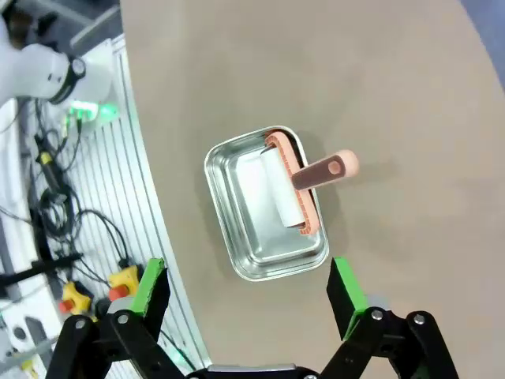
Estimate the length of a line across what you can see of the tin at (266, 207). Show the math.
Real span ≈ 18.5 cm
Opposite edges: (247, 134), (285, 276)
Span in pixels = √((285 - 247)² + (276 - 134)²) = 147 px
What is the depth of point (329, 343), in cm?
39.7
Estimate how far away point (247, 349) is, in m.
0.428
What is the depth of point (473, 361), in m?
0.339
